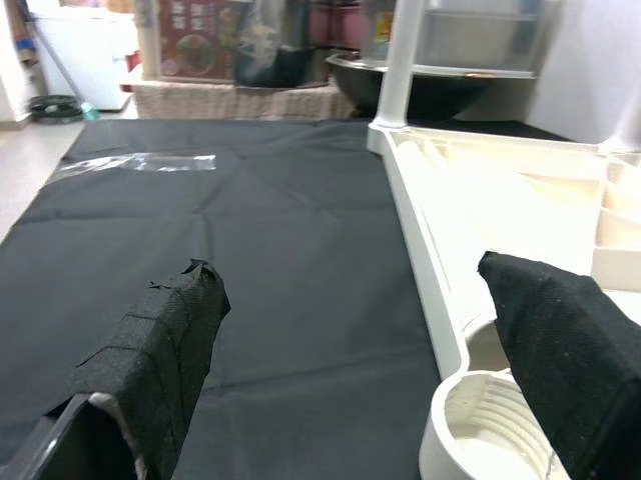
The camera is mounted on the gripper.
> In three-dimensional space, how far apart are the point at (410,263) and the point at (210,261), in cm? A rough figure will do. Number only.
15
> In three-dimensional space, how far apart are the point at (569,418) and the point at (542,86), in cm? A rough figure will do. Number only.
91
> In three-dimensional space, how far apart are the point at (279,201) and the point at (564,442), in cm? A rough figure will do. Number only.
34
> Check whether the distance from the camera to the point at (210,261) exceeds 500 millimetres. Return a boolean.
False
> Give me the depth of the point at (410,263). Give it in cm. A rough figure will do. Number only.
32
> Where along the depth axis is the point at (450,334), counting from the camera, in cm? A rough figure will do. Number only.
21
